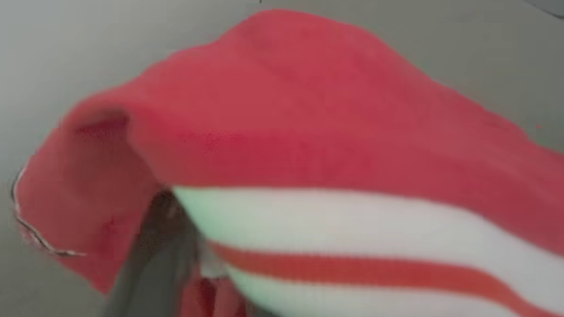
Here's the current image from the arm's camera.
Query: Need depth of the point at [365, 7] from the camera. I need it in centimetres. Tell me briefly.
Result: The point at [365, 7] sits about 49.9 cm away.
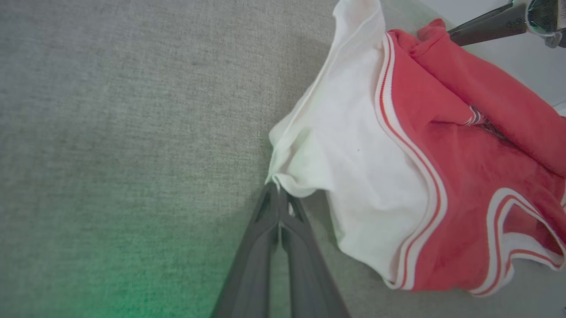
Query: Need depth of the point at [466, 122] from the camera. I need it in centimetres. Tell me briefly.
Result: The point at [466, 122] sits about 18.3 cm away.
